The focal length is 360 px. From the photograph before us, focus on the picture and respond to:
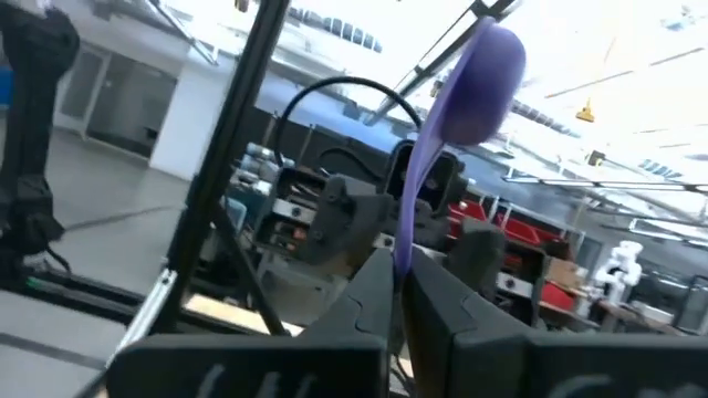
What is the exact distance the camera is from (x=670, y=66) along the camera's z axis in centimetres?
304.4

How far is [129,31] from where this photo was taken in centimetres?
475.0

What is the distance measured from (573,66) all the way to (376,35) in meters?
1.96

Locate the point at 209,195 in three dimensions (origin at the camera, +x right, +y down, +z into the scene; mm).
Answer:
(-226, -9, 555)

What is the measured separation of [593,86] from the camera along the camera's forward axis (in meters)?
3.58

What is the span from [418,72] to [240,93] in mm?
2820

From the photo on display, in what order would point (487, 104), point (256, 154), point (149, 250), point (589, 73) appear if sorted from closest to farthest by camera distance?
point (487, 104) → point (256, 154) → point (149, 250) → point (589, 73)

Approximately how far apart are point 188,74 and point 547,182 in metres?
5.20

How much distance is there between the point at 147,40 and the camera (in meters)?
4.81

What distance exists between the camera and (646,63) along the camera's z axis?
3.09 metres

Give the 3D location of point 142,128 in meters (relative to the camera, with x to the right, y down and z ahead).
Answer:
(-2.933, -0.991, 4.895)

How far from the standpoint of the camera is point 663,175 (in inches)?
178.45

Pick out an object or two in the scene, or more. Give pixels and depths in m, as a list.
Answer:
- bowl [485,67]: 0.098 m

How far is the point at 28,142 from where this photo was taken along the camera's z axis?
0.53 meters

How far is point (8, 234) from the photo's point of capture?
1.761 feet

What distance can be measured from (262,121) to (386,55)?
1701mm

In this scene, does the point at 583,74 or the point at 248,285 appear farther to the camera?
the point at 583,74

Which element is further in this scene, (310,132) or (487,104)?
(310,132)
